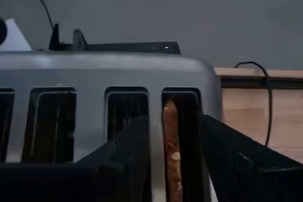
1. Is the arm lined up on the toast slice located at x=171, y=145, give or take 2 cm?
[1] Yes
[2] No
2
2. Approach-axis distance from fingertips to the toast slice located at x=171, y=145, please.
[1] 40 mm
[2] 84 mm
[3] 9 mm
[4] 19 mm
1
